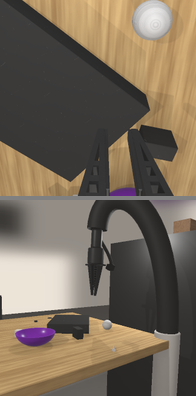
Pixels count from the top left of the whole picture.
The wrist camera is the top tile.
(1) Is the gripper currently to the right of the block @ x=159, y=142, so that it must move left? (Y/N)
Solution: N
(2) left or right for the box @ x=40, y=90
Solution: left
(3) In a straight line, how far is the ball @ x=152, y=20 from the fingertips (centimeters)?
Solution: 11.4 centimeters
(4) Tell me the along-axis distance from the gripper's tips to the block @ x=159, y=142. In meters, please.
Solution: 0.106 meters
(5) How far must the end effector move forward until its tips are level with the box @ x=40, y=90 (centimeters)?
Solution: 10.5 centimeters
